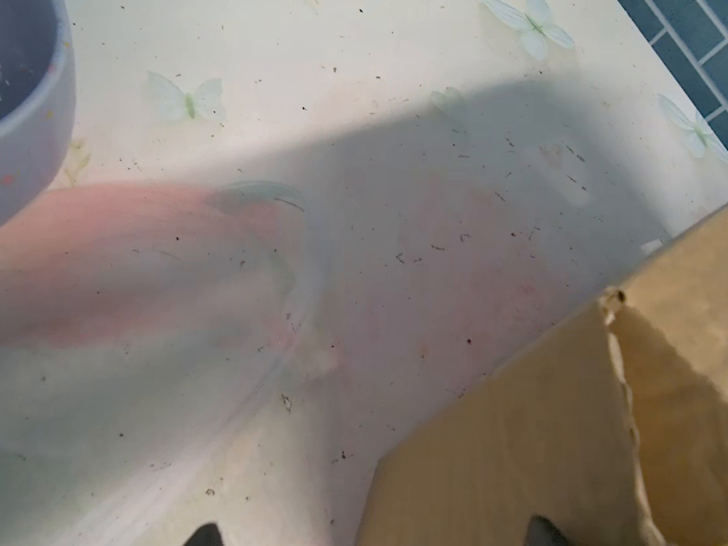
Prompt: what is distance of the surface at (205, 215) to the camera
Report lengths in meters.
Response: approx. 0.235 m

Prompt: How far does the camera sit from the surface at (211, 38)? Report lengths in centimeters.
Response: approx. 28.5 cm

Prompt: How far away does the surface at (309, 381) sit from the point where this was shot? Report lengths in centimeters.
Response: approx. 22.2 cm

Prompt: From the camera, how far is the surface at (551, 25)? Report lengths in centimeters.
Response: approx. 47.9 cm

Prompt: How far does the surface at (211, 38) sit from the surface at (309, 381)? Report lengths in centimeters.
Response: approx. 21.1 cm

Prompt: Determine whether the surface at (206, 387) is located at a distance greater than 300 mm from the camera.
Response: no

